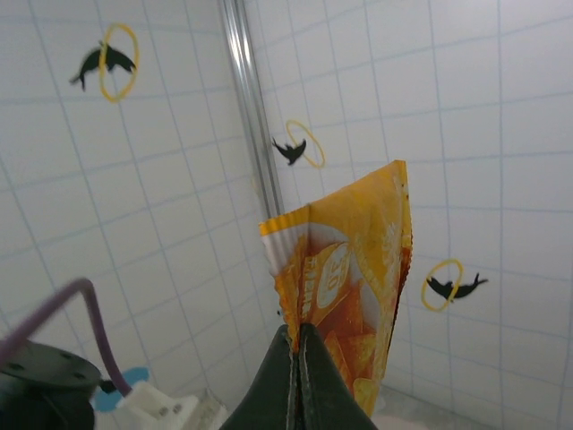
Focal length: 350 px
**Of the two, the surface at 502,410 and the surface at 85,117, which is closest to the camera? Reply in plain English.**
Of the surface at 502,410 and the surface at 85,117, the lower depth value goes to the surface at 85,117.

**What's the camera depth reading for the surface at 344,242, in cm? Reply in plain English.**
The distance between the lens and the surface at 344,242 is 11.1 centimeters.

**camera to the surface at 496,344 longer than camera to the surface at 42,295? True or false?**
True.

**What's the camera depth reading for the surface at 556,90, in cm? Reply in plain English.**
The distance between the lens and the surface at 556,90 is 39.7 centimeters.

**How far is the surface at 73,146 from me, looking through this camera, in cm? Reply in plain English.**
Relative to the camera, the surface at 73,146 sits at a depth of 47.0 centimeters.

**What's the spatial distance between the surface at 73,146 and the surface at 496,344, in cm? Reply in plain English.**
The direct distance between the surface at 73,146 and the surface at 496,344 works out to 68.1 centimeters.

